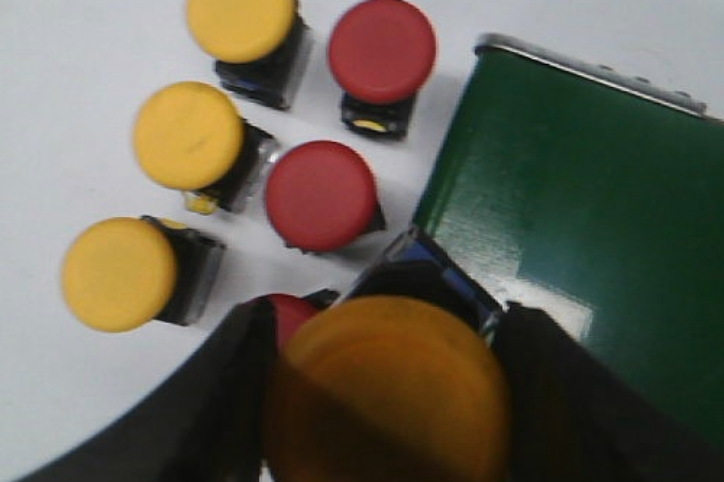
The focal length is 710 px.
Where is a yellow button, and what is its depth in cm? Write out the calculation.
Position in the image: (385, 419)
Opposite edges: (264, 425), (508, 425)
Size in pixels = 508 - 264 = 244 px
Actual size ≈ 3.7 cm
Distance = focal length * actual size / size in pixels = 710 * 3.7 / 244 = 10.8 cm
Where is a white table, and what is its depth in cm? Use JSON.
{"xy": [67, 20], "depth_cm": 32.8}
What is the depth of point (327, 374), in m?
0.11
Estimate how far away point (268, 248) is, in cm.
31.4
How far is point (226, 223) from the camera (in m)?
0.32
